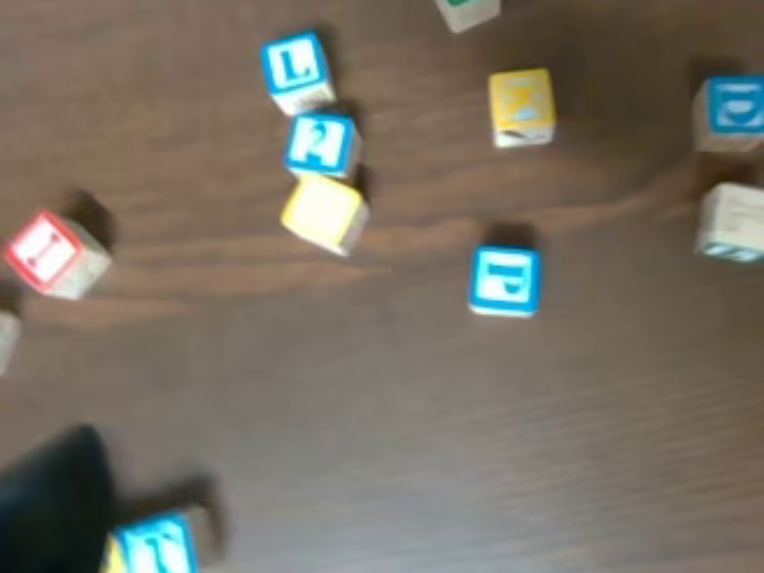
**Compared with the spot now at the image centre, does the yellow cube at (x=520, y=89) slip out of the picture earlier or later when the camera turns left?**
Earlier.

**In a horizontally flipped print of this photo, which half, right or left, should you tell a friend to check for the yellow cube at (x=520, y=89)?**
Left.

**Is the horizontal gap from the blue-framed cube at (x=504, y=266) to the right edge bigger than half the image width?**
No.

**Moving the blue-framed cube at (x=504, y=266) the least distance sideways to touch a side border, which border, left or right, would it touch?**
Right.

